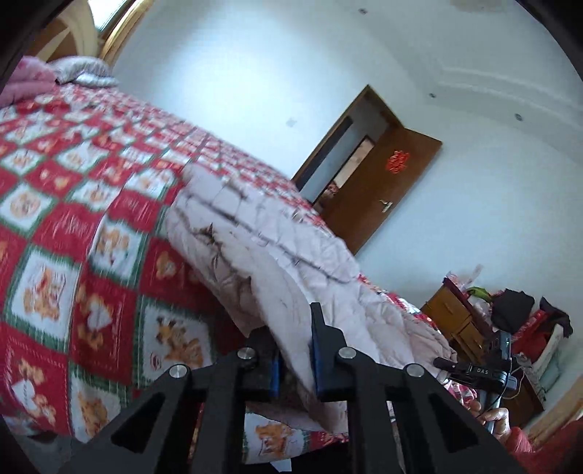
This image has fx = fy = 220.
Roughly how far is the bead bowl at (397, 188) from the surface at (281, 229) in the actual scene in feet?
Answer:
not found
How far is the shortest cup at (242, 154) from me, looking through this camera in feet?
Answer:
no shortest cup in view
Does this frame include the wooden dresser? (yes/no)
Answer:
yes
